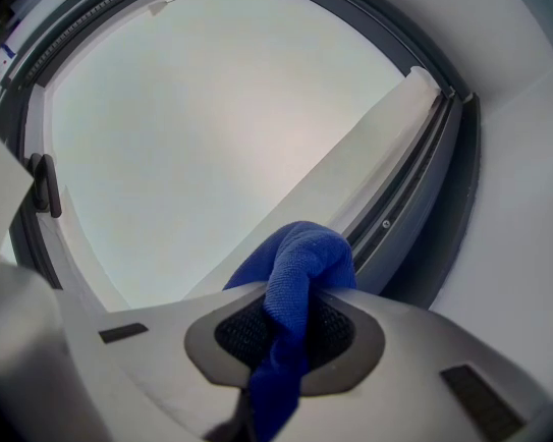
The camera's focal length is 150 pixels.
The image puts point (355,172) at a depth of 6.9 inches.
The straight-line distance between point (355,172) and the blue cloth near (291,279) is 6.2 inches.
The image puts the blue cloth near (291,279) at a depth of 3.5 inches.
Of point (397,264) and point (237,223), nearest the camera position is point (397,264).
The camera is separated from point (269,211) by 6.7 inches.
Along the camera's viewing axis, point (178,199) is 6.1 inches out.
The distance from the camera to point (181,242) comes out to 6.2 inches.
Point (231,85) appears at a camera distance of 6.1 inches.
